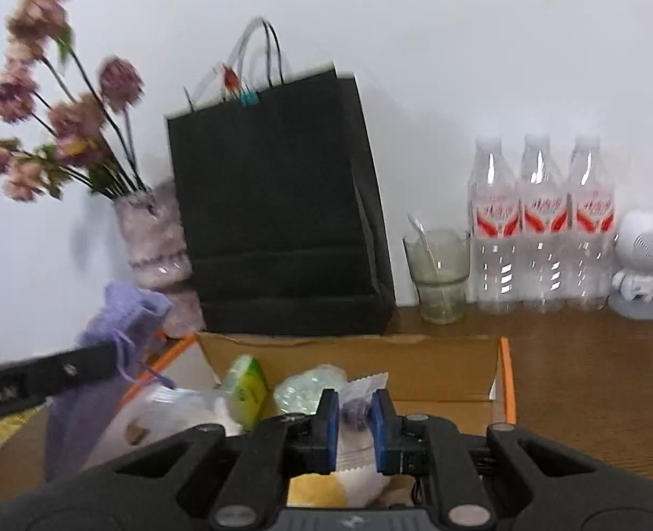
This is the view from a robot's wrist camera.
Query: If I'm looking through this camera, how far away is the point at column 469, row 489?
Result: Relative to the camera, the point at column 469, row 489 sits at a depth of 5.8 centimetres.
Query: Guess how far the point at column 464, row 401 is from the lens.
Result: The point at column 464, row 401 appears at a camera distance of 33.8 centimetres.
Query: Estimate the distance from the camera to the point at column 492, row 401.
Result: The point at column 492, row 401 lies at roughly 32.5 centimetres from the camera.
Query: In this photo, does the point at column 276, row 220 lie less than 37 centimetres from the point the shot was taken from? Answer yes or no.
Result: no
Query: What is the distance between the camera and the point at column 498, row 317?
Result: The camera is separated from the point at column 498, row 317 by 48.1 centimetres.
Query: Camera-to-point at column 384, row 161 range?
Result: The estimated depth of the point at column 384, row 161 from the camera is 52.2 centimetres.
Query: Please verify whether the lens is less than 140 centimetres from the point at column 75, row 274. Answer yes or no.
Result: yes
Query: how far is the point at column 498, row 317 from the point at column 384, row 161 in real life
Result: The point at column 384, row 161 and the point at column 498, row 317 sit about 25.7 centimetres from each other.
